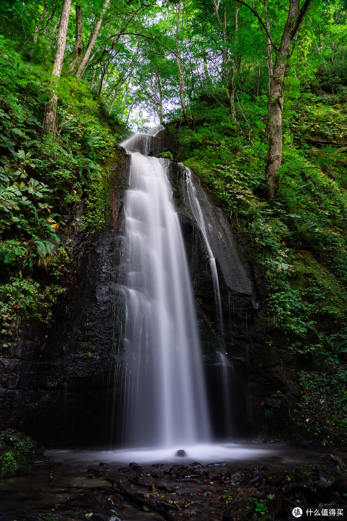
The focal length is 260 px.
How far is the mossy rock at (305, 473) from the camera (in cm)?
303.7
